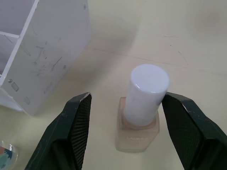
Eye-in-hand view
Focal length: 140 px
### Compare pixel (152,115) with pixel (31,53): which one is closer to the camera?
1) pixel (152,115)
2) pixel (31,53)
1

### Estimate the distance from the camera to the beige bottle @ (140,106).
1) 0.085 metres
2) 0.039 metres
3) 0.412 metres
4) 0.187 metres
1

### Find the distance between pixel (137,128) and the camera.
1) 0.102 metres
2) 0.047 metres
1

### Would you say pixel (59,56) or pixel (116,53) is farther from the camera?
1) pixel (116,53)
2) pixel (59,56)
1

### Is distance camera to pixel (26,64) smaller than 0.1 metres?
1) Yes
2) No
2

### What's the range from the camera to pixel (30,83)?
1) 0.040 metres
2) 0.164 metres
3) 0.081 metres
2

